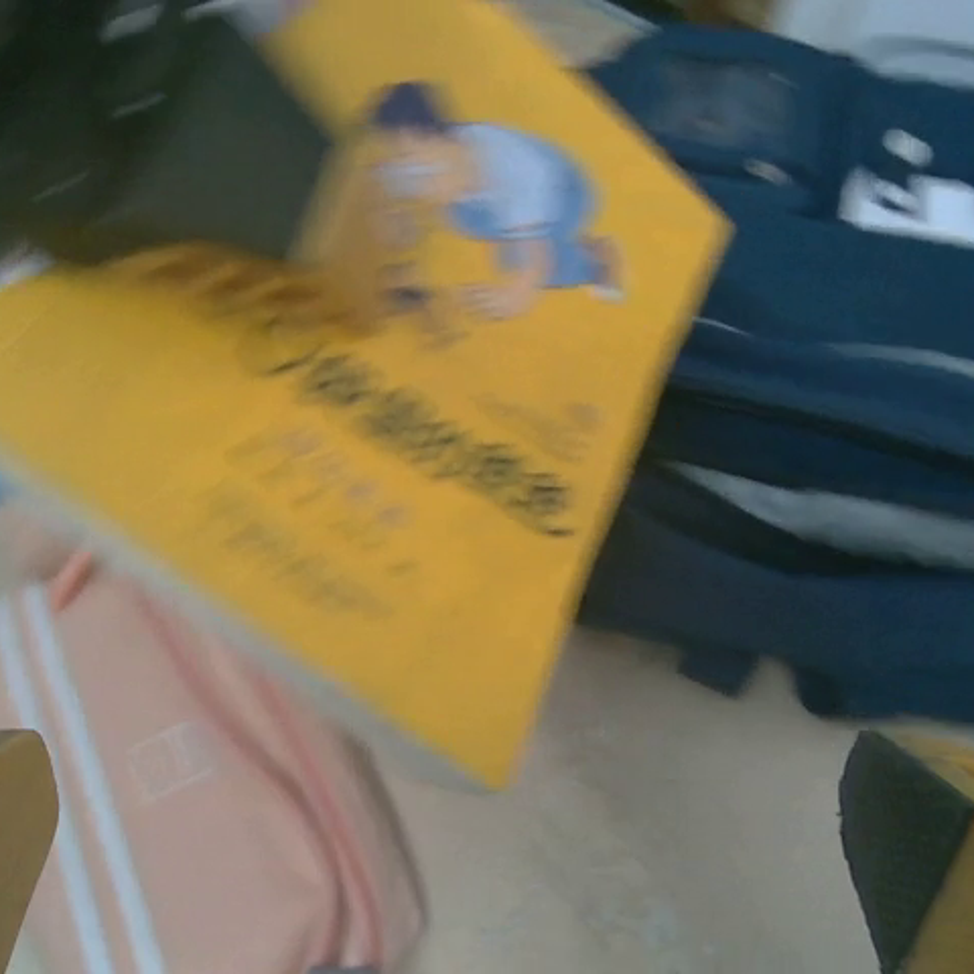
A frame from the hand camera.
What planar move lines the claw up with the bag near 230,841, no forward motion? 7.4 centimetres left, 15.6 centimetres down
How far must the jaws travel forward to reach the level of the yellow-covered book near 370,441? ~9.8 centimetres
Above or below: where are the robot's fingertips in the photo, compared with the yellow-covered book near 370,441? below
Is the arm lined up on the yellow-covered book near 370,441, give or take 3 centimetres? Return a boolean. true
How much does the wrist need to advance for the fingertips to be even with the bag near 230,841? ~11.6 centimetres
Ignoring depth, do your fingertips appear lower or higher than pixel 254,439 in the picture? lower
